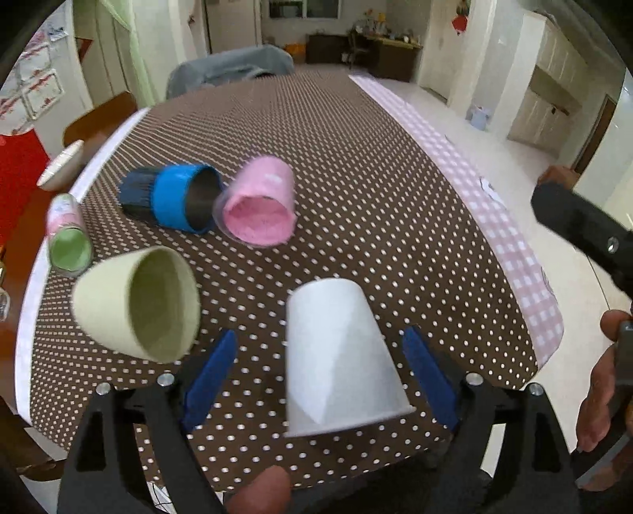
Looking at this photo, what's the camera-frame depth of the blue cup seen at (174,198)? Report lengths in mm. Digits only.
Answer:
183
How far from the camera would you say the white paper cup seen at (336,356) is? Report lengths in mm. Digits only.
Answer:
119
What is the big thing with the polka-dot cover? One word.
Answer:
Table
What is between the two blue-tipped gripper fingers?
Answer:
It is a white cup lying on its side.
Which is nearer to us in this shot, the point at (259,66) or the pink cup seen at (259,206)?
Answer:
pink cup seen at (259,206)
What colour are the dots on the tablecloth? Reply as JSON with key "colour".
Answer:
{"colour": "white"}
